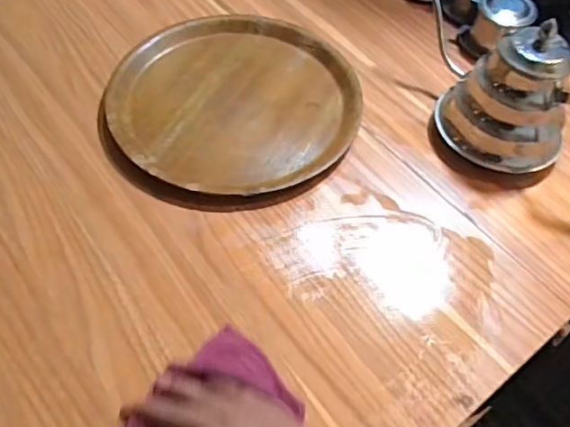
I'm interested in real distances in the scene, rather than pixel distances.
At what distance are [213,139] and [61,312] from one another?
0.25 metres

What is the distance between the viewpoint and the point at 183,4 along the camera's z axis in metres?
0.77

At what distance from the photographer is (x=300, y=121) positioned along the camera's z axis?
25.67 inches

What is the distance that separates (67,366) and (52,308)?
0.06m

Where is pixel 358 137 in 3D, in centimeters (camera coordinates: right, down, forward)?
(8.6, -8.9, 63.8)

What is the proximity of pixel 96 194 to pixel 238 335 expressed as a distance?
0.22m

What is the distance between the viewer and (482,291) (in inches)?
20.93

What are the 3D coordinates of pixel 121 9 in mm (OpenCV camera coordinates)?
(-228, -284, 757)

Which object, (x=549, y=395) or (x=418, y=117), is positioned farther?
(x=549, y=395)

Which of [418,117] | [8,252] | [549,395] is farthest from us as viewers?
[549,395]

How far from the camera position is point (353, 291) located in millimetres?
525

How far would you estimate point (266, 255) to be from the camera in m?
0.55

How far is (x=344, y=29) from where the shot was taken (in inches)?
29.66

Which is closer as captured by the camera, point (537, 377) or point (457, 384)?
point (457, 384)

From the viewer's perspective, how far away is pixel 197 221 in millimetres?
564

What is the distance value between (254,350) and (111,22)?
505 mm

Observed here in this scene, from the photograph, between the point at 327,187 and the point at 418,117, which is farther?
the point at 418,117

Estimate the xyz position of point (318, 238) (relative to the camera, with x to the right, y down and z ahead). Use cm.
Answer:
(3.4, 2.5, 55.8)

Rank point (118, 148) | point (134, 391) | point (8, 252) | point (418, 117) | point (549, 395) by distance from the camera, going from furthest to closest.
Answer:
point (549, 395)
point (418, 117)
point (118, 148)
point (8, 252)
point (134, 391)

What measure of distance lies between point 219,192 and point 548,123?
0.36 meters

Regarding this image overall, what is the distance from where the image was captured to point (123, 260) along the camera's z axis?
53.5 cm

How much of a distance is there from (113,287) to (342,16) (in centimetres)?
49.8

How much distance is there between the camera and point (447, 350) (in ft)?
1.63
